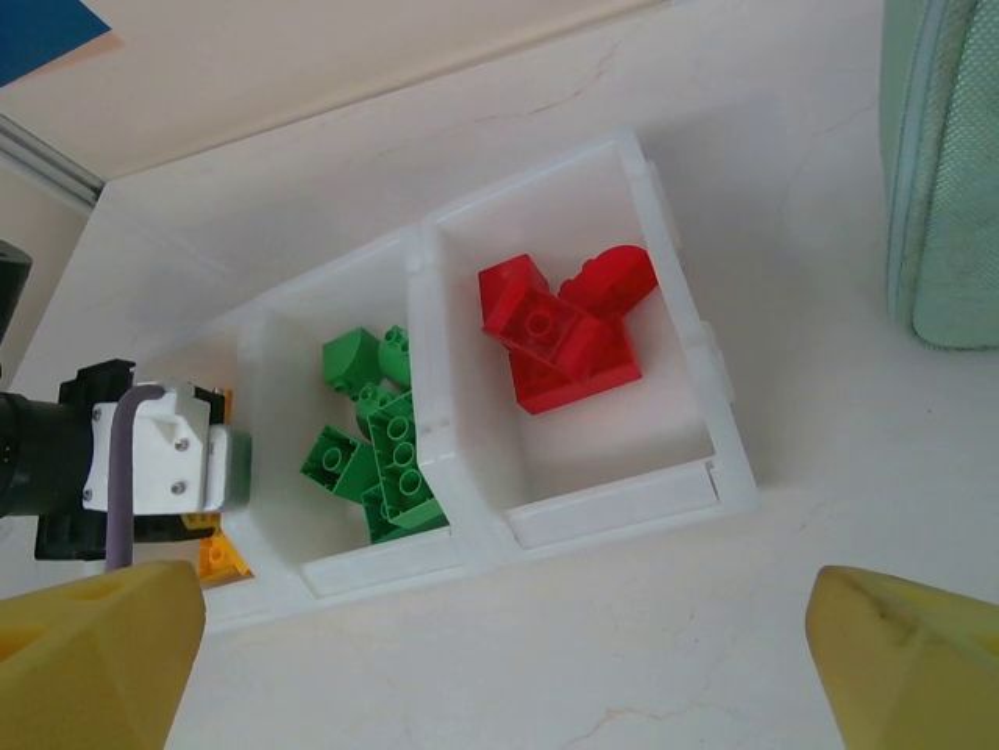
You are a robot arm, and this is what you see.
Aiming the tool tip at the mint-green case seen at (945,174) without moving forward requires twelve centimetres right and five centimetres up.
For alignment with the white tray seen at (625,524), the direction of travel is right.
Measured along the approach axis, the fingertips are short of the mint-green case by ten centimetres.
In the pointing direction, the distance still to close between the jaws and the white tray is fourteen centimetres.
